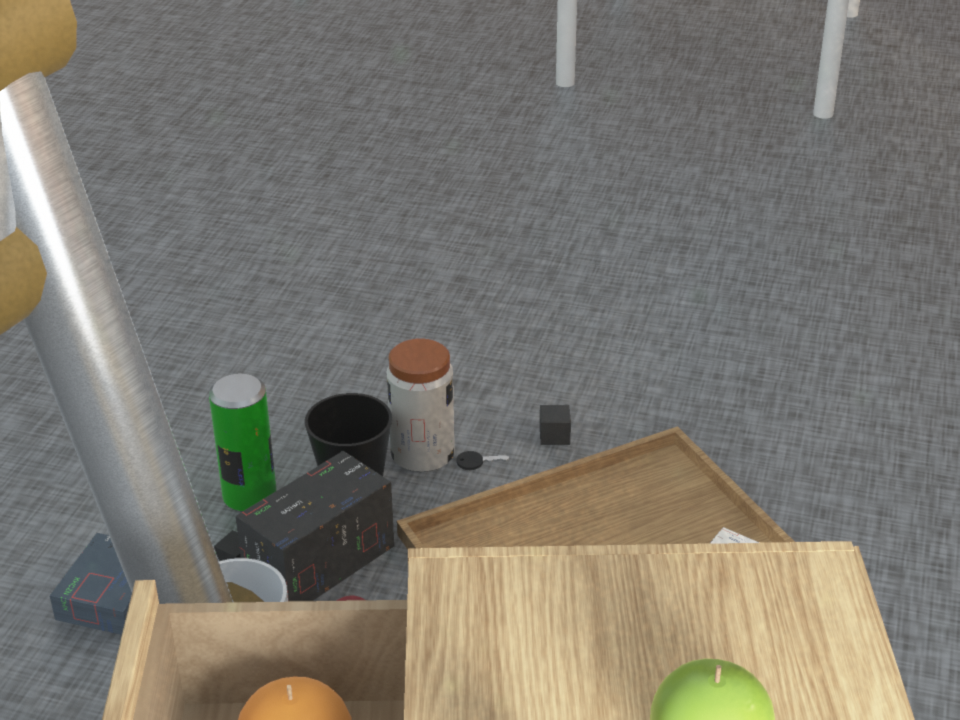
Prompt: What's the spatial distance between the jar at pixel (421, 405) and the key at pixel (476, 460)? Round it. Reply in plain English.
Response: The vector from the jar at pixel (421, 405) to the key at pixel (476, 460) has a length of 0.1 meters.

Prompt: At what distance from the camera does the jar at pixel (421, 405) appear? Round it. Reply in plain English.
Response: Looking through the camera, the jar at pixel (421, 405) is about 1.5 meters away.

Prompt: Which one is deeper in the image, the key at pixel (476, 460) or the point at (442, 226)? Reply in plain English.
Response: Between the key at pixel (476, 460) and the point at (442, 226), the one that lies farther from the camera is the point at (442, 226).

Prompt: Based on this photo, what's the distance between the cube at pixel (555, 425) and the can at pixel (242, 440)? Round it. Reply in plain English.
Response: The estimated distance from the can at pixel (242, 440) to the cube at pixel (555, 425) is 0.3 meters.

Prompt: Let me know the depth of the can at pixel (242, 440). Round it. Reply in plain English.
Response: In camera coordinates, the can at pixel (242, 440) has a depth of 1.4 meters.

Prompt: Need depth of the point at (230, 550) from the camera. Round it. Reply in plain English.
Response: The range from the camera to the point at (230, 550) is 1.4 meters.

